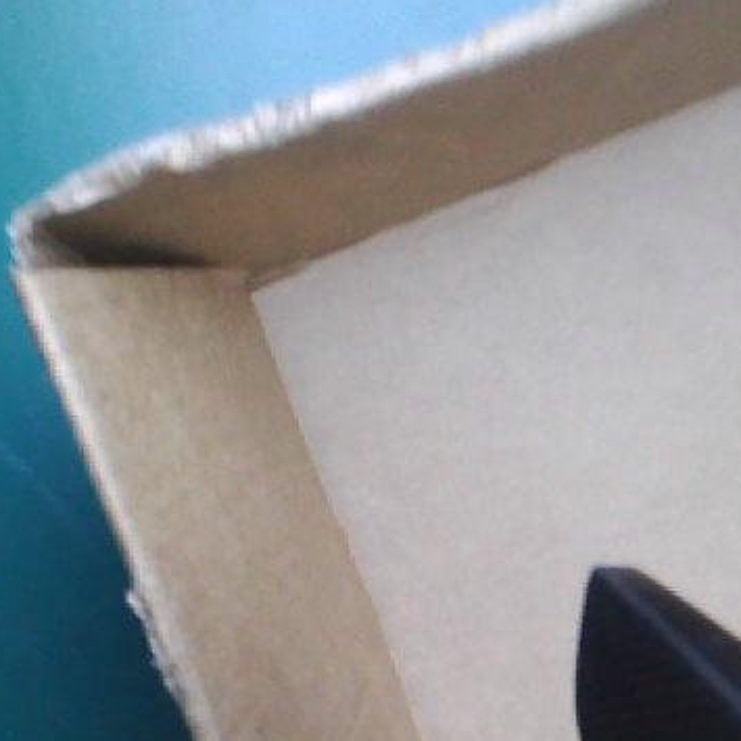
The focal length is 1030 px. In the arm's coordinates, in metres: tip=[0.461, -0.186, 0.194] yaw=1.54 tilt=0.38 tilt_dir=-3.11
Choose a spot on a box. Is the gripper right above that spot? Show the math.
Box: at (556, 295)
Spot straight below the gripper: (285, 522)
Gap right in the picture ~ 0.062 m
Gap up in the picture ~ 0.050 m
Picture right, in the arm's axes = (cos(yaw), sin(yaw)) = (cos(1.54), sin(1.54)) = (0.031, 1.000)
Picture up, in the arm's axes = (-sin(yaw), cos(yaw)) = (-1.000, 0.031)
Move = gap right * picture right + gap up * picture up = 0.062 * (0.031, 1.000) + 0.050 * (-1.000, 0.031) = (-0.048, 0.064) m
Goal = tip + move = (0.461, -0.186) + (-0.048, 0.064) = (0.413, -0.122) m
Length of the move = sqrt((-0.048)**2 + 0.064**2) = 0.080 m
Lined up (within 0.02 m)? 0.080 >= 0.02, so no
